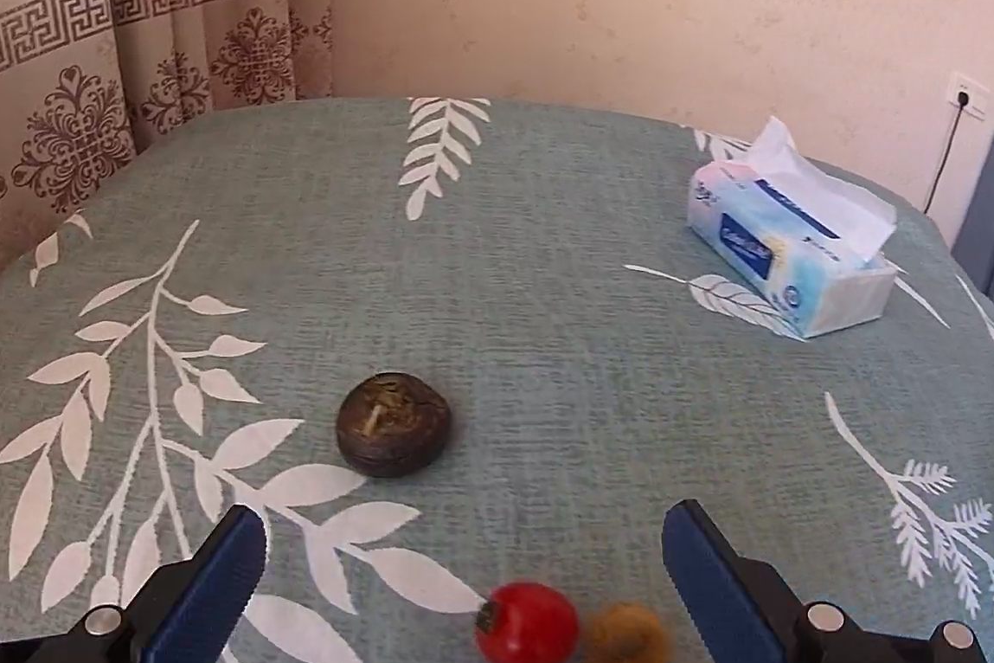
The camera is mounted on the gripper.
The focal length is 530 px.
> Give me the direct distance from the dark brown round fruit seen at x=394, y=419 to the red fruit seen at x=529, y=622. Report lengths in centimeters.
8.2 cm
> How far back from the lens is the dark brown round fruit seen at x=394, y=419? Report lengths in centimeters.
18.1 cm
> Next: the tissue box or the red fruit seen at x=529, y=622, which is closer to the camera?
The red fruit
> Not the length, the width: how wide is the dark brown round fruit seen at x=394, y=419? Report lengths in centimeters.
4.1 cm
